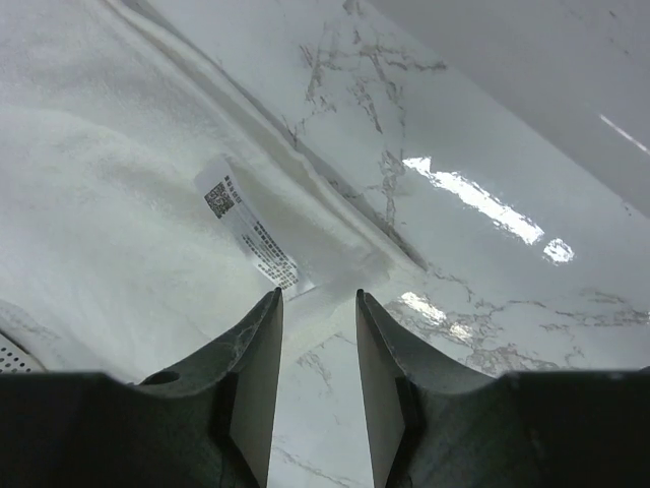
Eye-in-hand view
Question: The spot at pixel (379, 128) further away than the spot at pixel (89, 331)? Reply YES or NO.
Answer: NO

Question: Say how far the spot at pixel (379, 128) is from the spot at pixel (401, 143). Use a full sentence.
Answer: The 3D distance between the spot at pixel (379, 128) and the spot at pixel (401, 143) comes to 0.013 m.

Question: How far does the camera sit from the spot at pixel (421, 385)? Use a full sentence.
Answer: In camera coordinates, the spot at pixel (421, 385) has a depth of 0.066 m.

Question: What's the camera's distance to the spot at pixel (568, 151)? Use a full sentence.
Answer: The camera sees the spot at pixel (568, 151) at a depth of 0.159 m.

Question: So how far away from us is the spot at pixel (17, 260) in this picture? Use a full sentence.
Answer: The spot at pixel (17, 260) lies at roughly 0.389 m from the camera.

